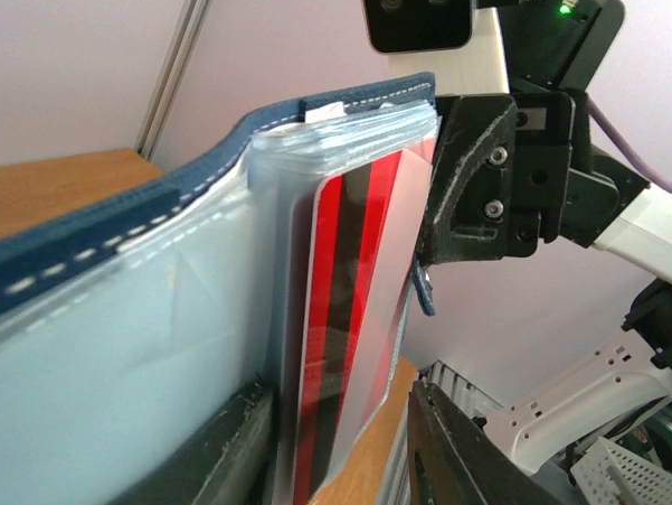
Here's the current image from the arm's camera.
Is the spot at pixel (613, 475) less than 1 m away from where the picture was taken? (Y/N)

Y

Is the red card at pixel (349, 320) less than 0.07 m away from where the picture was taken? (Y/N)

N

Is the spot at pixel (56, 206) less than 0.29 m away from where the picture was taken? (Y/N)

N

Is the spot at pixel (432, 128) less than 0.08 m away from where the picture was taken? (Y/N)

N

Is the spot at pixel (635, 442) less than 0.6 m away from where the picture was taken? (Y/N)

N

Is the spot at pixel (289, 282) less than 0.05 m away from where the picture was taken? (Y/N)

N

